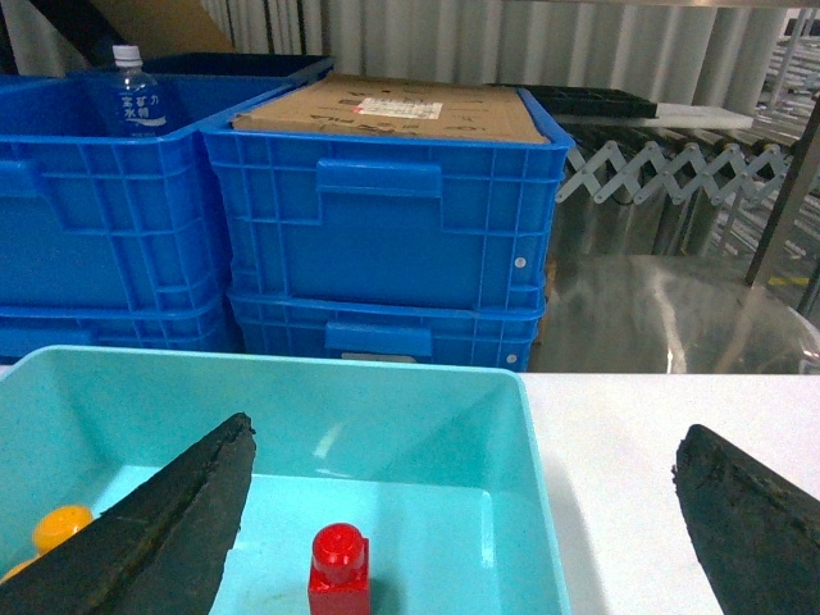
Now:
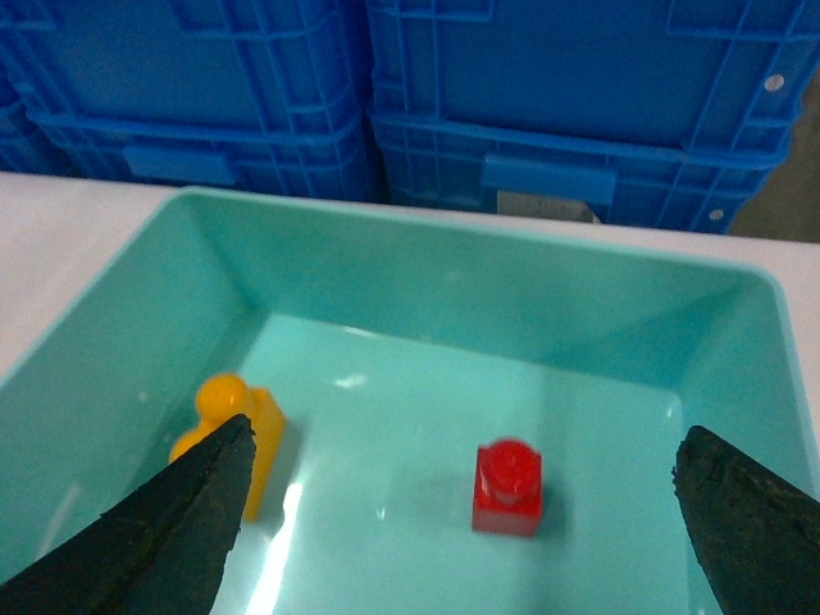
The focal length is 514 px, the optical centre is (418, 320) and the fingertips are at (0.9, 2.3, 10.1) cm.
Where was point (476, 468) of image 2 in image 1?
[311, 560]
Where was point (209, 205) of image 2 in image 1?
[71, 359]
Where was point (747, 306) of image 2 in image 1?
[506, 401]
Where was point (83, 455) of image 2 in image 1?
out of view
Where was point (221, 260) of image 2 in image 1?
[76, 412]
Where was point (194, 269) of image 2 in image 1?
[47, 419]
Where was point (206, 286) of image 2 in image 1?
[58, 437]
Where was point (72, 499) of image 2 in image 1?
out of view
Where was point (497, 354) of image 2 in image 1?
[338, 476]
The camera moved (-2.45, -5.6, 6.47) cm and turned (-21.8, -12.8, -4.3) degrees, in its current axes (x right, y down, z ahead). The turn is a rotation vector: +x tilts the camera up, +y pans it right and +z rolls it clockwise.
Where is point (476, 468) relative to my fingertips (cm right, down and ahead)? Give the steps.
Match in image 1: (311, 560)
Lens distortion: small
Without the rotation = (311, 560) rotated by (21.8, 12.8, 4.3) degrees = (424, 342)
Disparity in y = 342 - 468 = -126 px
Pixels from centre = 342 - 320 = 22 px
Depth = (focal length × move down - pixels from centre × move ahead) / disparity = (514 × (-5.6) - 22 × 6.47) / (-126) = (-2878.4 - 142.34) / (-126) = -3020.74 / (-126) = 24.0 cm
Right of the camera = (x - centre x) × depth / focal length = (476 - 418) × 24.0 / 514 = 2.7 cm
Down from the camera = (y - centre y) × depth / focal length = (468 - 320) × 24.0 / 514 = 6.9 cm
From the fingertips = (right, down, depth) - fingertips = (2.7, 6.9, 24.0) - (0.9, 2.3, 10.1) = (1.8, 4.6, 13.9) cm
Between the fingers? no
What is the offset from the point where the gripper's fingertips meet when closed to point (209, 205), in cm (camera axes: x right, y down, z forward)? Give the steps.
Match in image 1: (71, 359)
Lens distortion: small
Without the rotation = (71, 359) rotated by (21.8, 12.8, 4.3) degrees = (212, 144)
Disparity in y = 144 - 205 = -61 px
Pixels from centre = 144 - 320 = -176 px
Depth = (focal length × move down - pixels from centre × move ahead) / disparity = (514 × (-5.6) - (-176) × 6.47) / (-61) = (-2878.4 - (-1138.72)) / (-61) = -1739.68 / (-61) = 28.5 cm
Right of the camera = (x - centre x) × depth / focal length = (209 - 418) × 28.5 / 514 = -11.6 cm
Down from the camera = (y - centre y) × depth / focal length = (205 - 320) × 28.5 / 514 = -6.4 cm
From the fingertips = (right, down, depth) - fingertips = (-11.6, -6.4, 28.5) - (0.9, 2.3, 10.1) = (-12.5, -8.7, 18.4) cm
Between the fingers? no
